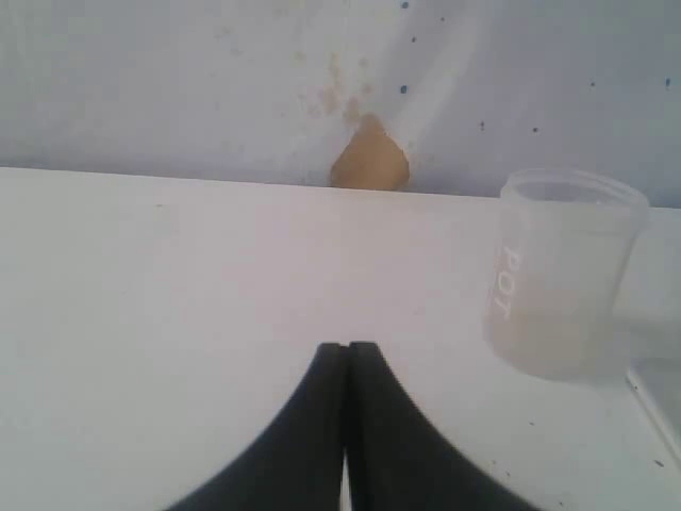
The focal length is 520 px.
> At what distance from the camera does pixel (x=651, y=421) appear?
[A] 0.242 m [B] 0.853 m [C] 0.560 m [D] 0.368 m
[D]
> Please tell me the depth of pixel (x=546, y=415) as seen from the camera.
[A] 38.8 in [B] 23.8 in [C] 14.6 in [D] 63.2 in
[C]
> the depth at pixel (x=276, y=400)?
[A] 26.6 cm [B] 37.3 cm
[B]
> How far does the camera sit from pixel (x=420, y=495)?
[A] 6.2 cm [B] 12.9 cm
[A]
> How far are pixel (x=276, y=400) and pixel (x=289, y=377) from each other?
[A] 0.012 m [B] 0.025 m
[B]
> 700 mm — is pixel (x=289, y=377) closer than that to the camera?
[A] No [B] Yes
[B]
